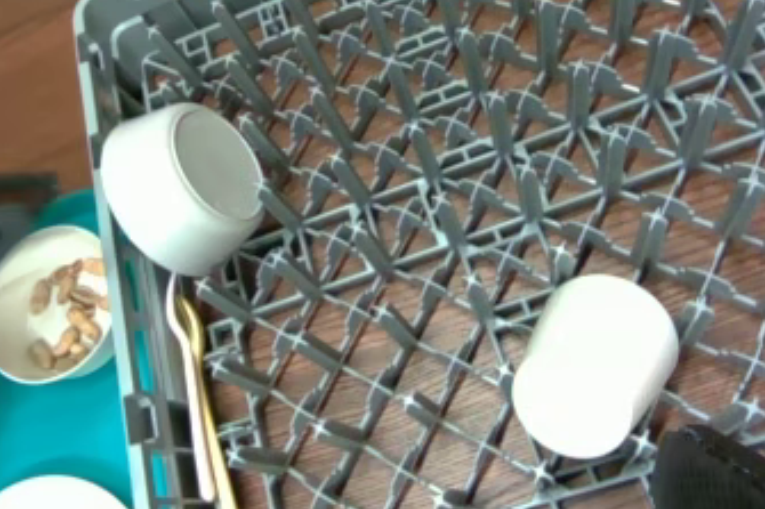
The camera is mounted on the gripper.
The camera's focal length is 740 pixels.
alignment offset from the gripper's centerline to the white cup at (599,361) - Right by 13.7 cm / down by 14.8 cm
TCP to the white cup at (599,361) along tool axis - 21.5 cm
